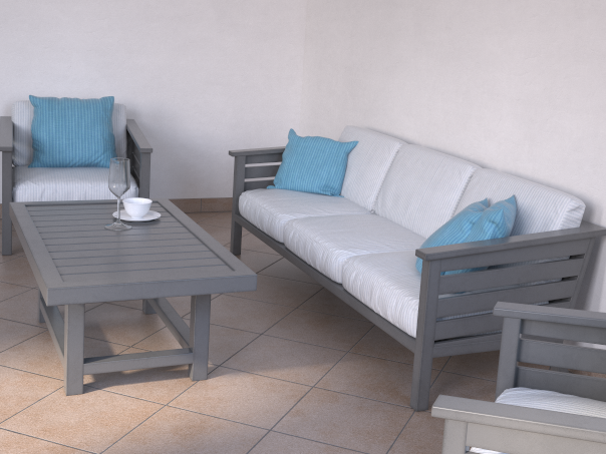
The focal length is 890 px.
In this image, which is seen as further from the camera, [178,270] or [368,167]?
[368,167]

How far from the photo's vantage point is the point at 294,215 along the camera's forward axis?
14.6ft

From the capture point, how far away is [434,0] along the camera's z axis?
4501 mm

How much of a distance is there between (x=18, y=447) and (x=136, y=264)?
2.37ft

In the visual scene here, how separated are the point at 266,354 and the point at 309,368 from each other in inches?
8.4

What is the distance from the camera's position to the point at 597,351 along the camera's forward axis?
2493mm

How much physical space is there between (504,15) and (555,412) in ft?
8.33

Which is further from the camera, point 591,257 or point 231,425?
point 591,257

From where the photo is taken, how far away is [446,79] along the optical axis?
14.5ft

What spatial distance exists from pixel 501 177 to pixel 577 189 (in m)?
0.32

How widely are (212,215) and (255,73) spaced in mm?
1004

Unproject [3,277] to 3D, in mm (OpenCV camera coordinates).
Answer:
(-1481, 245, 4465)

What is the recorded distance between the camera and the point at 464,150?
4323mm

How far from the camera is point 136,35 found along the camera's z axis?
221 inches

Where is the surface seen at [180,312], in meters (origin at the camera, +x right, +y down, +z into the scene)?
(-0.56, 0.39, 4.12)

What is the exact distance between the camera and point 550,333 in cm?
253

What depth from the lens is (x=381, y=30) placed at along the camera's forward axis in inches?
198

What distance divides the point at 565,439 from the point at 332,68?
4135mm

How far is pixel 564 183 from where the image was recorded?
12.0 feet

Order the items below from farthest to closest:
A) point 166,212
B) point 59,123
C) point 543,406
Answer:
point 59,123 → point 166,212 → point 543,406

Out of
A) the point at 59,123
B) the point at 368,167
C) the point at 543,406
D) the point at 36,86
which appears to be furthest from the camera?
the point at 36,86

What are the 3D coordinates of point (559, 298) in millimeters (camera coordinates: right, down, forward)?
(973, 269, 3377)

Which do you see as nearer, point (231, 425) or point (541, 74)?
point (231, 425)
